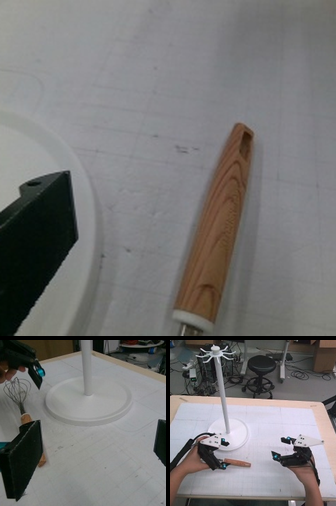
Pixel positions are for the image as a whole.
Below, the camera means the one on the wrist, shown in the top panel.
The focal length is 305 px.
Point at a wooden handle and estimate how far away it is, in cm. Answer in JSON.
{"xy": [219, 231], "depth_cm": 14.9}
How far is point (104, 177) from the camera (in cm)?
18.9
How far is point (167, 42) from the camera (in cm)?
26.0
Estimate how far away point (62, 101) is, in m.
0.223
